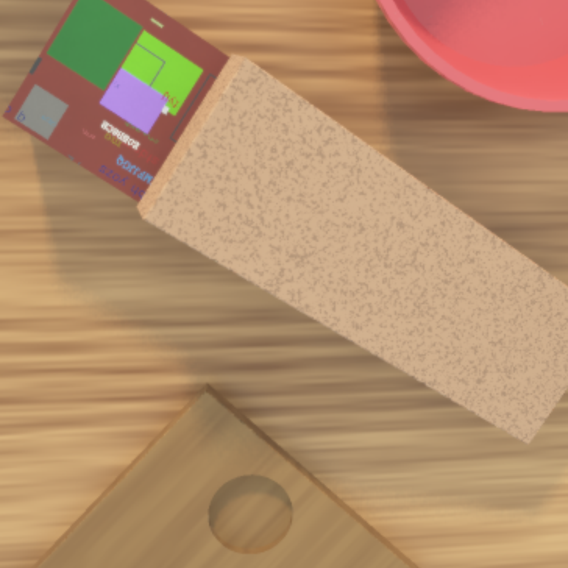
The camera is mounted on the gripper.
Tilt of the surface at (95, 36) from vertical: 90°
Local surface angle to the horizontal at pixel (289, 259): 13°
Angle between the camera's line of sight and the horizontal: 81°
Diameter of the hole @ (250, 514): 0.03 metres
